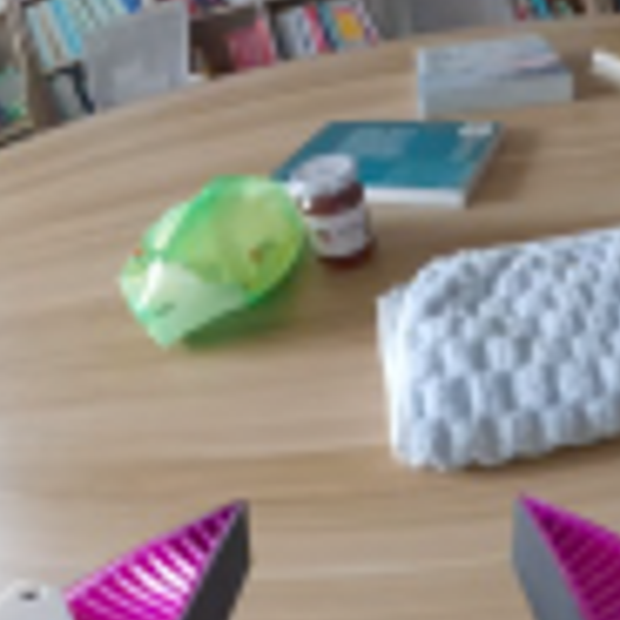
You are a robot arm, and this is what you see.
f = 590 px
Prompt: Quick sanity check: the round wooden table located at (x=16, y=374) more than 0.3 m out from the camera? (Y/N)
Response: Y.

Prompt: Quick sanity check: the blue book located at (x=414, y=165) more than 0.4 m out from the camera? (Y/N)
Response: Y.

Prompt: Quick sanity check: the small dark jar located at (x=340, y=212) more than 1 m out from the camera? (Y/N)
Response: N.

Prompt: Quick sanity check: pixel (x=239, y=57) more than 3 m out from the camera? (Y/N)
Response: N.

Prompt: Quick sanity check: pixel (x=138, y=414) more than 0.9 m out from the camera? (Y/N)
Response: N.

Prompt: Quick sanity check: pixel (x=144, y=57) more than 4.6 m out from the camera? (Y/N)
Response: N.

